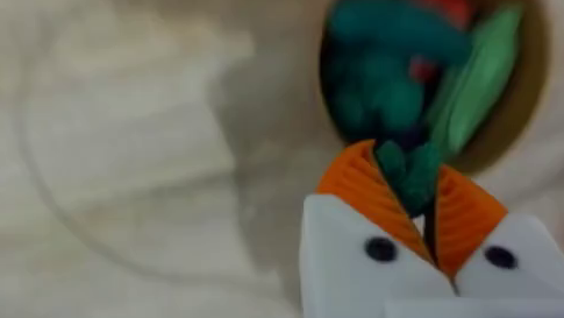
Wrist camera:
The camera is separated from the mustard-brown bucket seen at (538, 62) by 24.6 cm.
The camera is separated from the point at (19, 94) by 31.7 cm.
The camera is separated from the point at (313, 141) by 34.1 cm.
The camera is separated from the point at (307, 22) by 32.3 cm.
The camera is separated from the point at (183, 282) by 35.3 cm.
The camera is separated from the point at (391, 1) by 21.9 cm.
